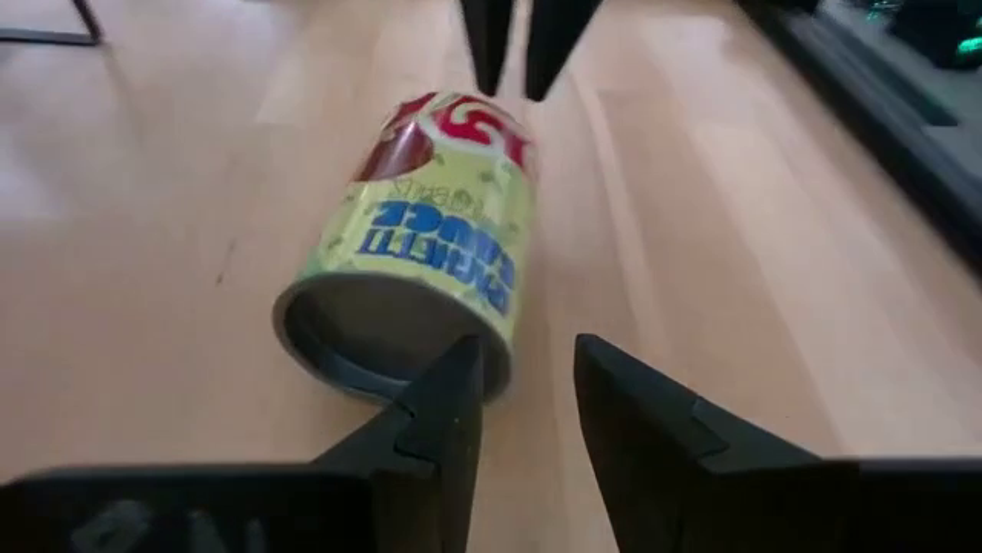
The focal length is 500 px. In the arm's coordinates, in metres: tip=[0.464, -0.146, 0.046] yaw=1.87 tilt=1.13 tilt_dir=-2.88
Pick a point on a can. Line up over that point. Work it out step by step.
Can: pixel (407, 284)
Spot straight below the gripper: (510, 466)
Gap right in the image ≈ -0.030 m
Gap up in the image ≈ 0.017 m
Image right, in the arm's axes = (cos(yaw), sin(yaw)) = (cos(1.87), sin(1.87)) = (-0.295, 0.956)
Image up, in the arm's axes = (-sin(yaw), cos(yaw)) = (-0.956, -0.295)
Move = gap right × image right + gap up × image up = -0.030 × (-0.295, 0.956) + 0.017 × (-0.956, -0.295) = (-0.007, -0.034) m
New position = tip + move = (0.464, -0.146) + (-0.007, -0.034) = (0.457, -0.180) m
Distance to move = √((-0.007)² + (-0.034)²) = 0.035 m
Lined up before the move (within 0.02 m)? 0.035 ≥ 0.02, so no
